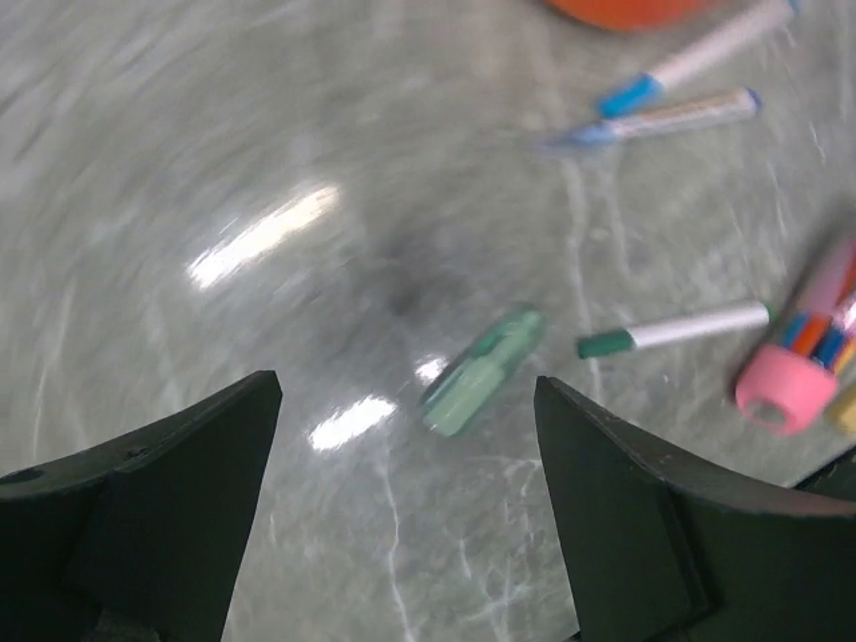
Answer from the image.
find the forward offset of the blue-capped white pen seen at [732, 106] from the fingertips along the approach axis
Report lengths in cm. -> 20.5 cm
How far is the blue-capped white pen seen at [732, 106] displaced sideways from the gripper fingers? Report lengths in cm. -> 17.8 cm right
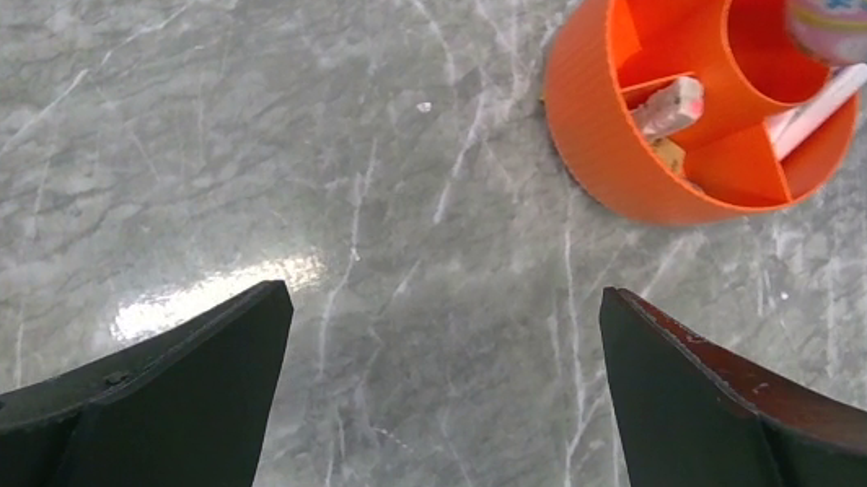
find the forward offset of the orange plastic organiser seen at [657, 23] from the fingertips along the approach axis
Report lengths in cm. -> 22.7 cm
How far is the orange plastic organiser seen at [657, 23] displaced sideways from the gripper fingers? Report lengths in cm. -> 10.6 cm right
